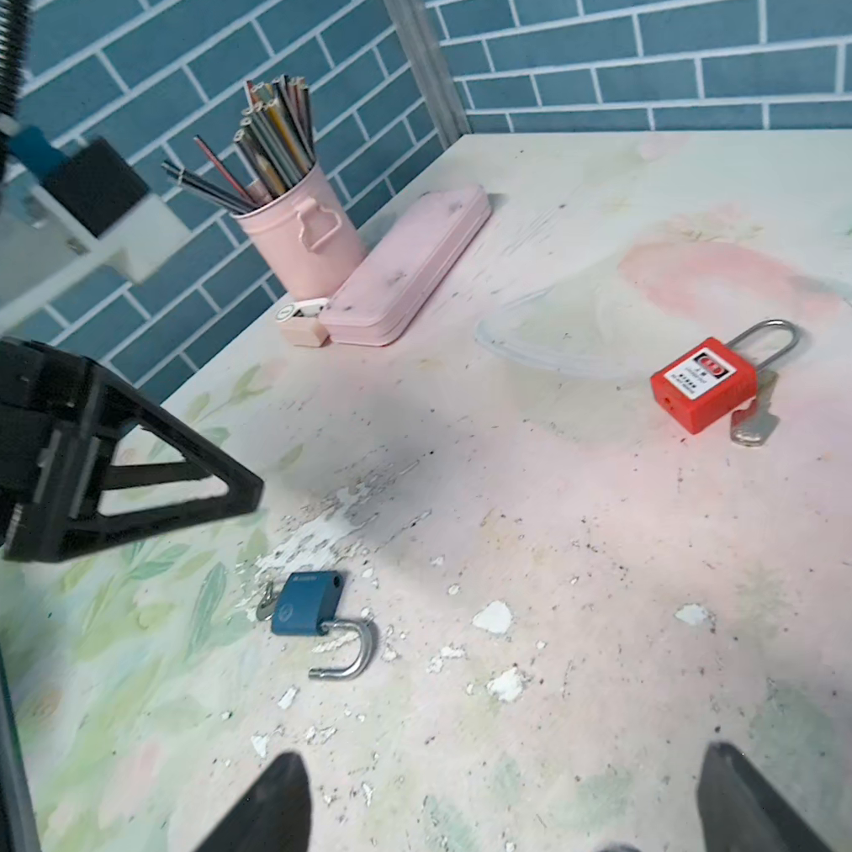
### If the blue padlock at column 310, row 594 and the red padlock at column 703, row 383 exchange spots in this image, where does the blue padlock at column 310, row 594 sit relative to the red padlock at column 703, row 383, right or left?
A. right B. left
A

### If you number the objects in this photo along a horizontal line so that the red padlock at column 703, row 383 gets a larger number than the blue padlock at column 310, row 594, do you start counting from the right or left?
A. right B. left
B

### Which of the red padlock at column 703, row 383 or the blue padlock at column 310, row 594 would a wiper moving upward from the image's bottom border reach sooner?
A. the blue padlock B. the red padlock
A

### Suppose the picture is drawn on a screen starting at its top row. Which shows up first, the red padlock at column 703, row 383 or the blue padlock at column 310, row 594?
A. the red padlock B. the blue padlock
A

